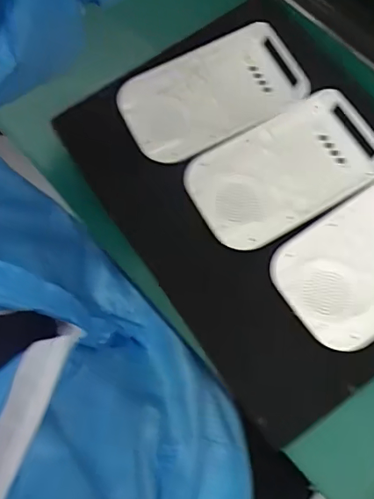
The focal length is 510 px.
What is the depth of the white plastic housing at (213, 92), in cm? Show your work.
Edge pixels: (130, 133), (291, 53)
Actual size ≈ 16.2 cm
Size in the image = √((291 − 130)² + (133 − 53)²) = 180 px
Distance = focal length × actual size / size in the image = 510 × 16.2 / 180 = 45.9 cm
